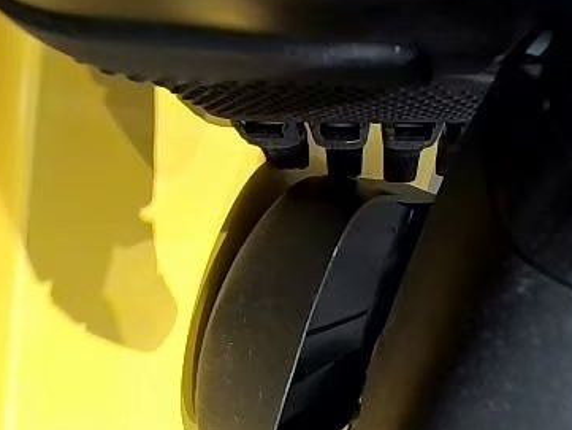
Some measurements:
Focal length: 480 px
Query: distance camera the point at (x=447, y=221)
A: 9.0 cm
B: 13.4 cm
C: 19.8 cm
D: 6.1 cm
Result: D: 6.1 cm
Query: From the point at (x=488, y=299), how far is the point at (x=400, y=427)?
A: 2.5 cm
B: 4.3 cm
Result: A: 2.5 cm
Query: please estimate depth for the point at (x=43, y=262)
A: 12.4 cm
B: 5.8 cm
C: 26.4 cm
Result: A: 12.4 cm
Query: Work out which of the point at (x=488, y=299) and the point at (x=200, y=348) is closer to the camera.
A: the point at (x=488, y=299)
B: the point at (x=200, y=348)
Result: A: the point at (x=488, y=299)
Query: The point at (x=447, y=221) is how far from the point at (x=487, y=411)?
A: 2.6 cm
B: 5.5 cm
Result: A: 2.6 cm
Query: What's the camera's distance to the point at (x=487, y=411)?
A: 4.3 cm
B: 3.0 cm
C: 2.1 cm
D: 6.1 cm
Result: D: 6.1 cm
